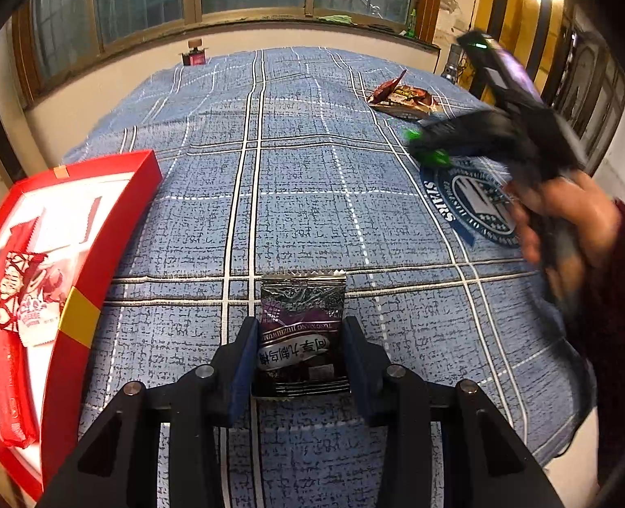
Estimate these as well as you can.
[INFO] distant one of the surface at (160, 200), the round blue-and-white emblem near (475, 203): round blue-and-white emblem near (475, 203)
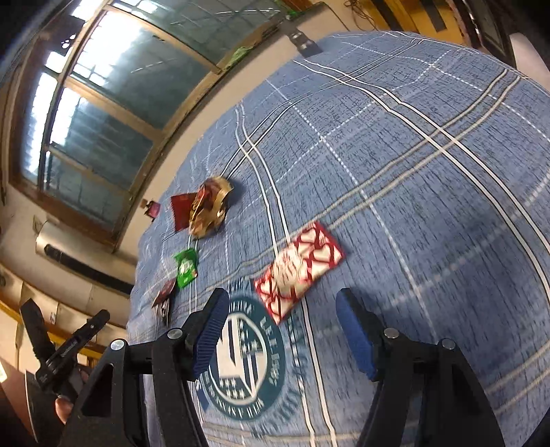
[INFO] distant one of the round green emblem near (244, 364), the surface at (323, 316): round green emblem near (244, 364)
